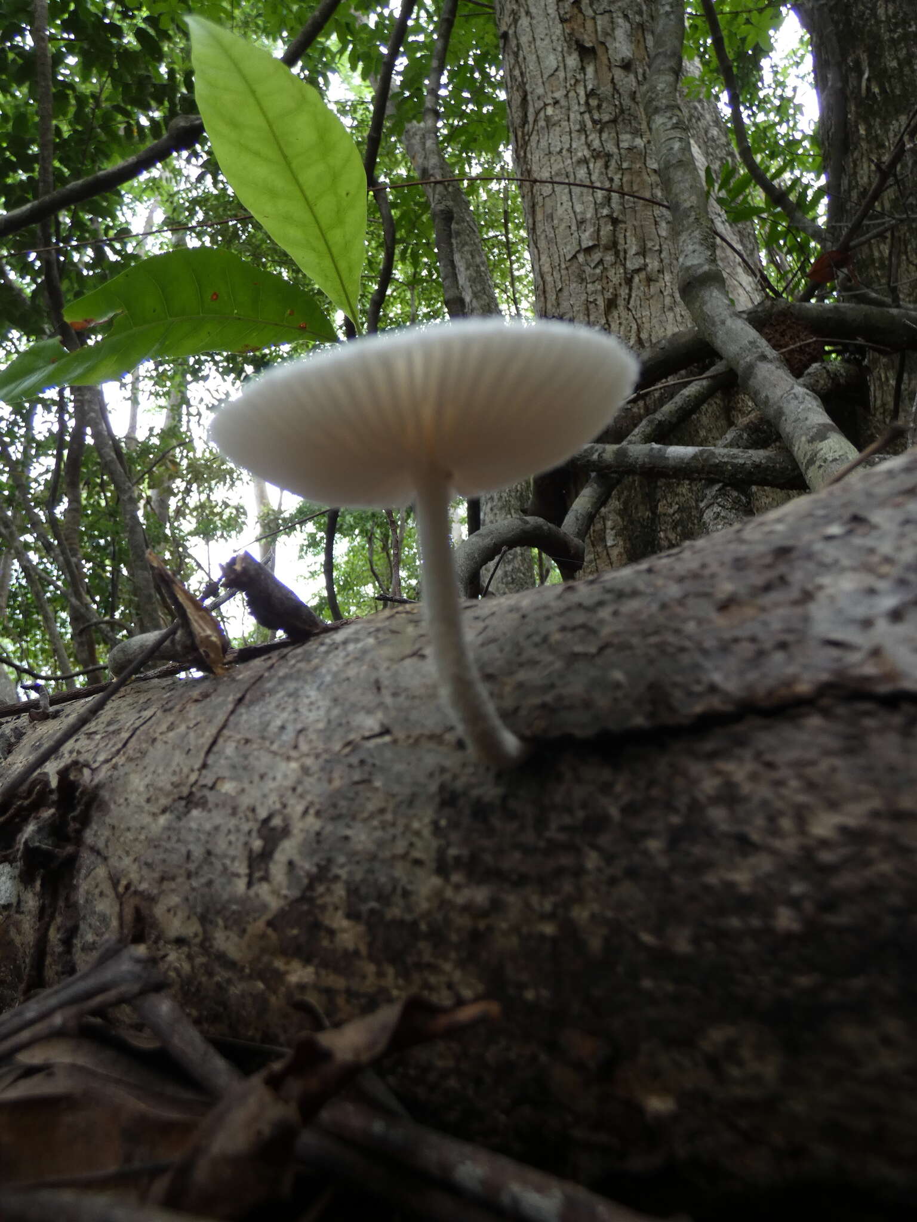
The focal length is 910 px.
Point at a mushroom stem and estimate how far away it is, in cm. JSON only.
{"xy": [451, 633], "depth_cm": 18.4}
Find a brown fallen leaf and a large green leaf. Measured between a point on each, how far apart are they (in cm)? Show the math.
Brown fallen leaf: pixel (192, 616), depth ≈ 28.1 cm
Large green leaf: pixel (284, 157), depth ≈ 31.8 cm
Difference in the image plane ≈ 16.1 cm
Depth difference = 31.8 − 28.1 = 3.7 cm
Total distance = √(difference in the image plane² + depth difference²) = √(16.1² + 3.7²) = 16.5 cm
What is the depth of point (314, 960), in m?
0.204
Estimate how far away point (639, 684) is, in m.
0.185
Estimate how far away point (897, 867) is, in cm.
15.6
